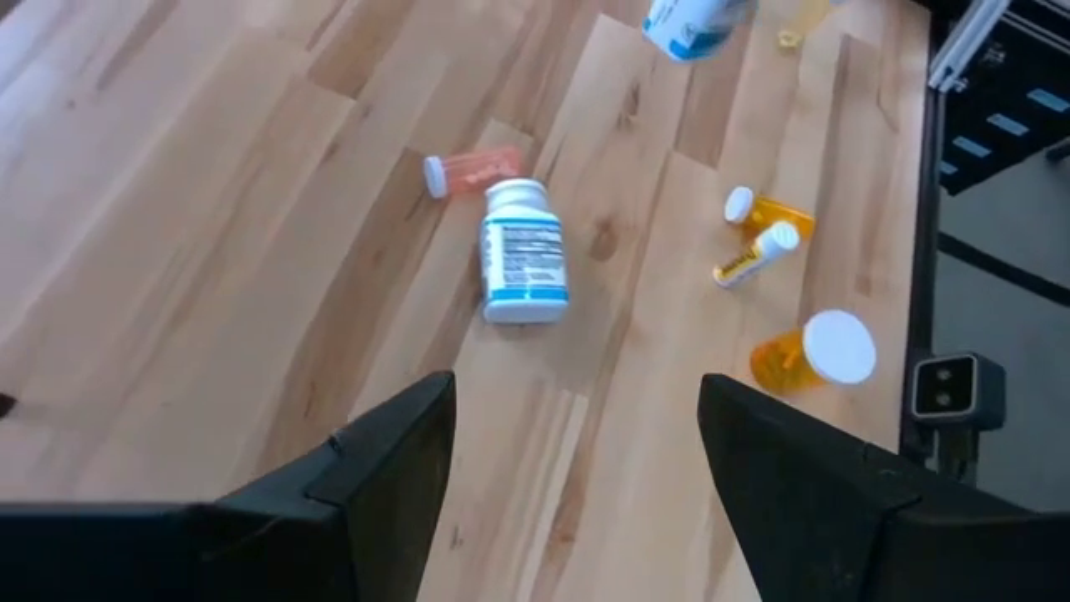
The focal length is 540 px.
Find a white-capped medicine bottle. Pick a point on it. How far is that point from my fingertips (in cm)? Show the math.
Where the fingertips would meet: at (588, 399), depth ≈ 11.0 cm
White-capped medicine bottle: at (522, 241), depth ≈ 32.4 cm
Ahead = object depth - fingertip depth = 32.4 - 11.0 = 21.4 cm
Right of the fingertips ≈ -2.0 cm
Down from the fingertips ≈ -5.7 cm
Distance = sqrt(ahead^2 + right^2 + down^2) = sqrt(21.4^2 + (-2.0)^2 + (-5.7)^2) = 22.2 cm
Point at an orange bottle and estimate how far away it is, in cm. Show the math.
Location: (458, 174)
Edge pixels: (425, 178), (520, 166)
Apparent size = sqrt((520 - 425)^2 + (178 - 166)^2) = 96 px
Actual size ≈ 6.6 cm
Depth = focal length * actual size / apparent size = 540 * 6.6 / 96 = 37.1 cm
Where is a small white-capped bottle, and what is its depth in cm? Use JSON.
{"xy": [774, 243], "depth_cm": 32.9}
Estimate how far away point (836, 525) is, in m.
0.067
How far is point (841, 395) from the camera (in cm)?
38.6
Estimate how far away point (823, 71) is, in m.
0.488
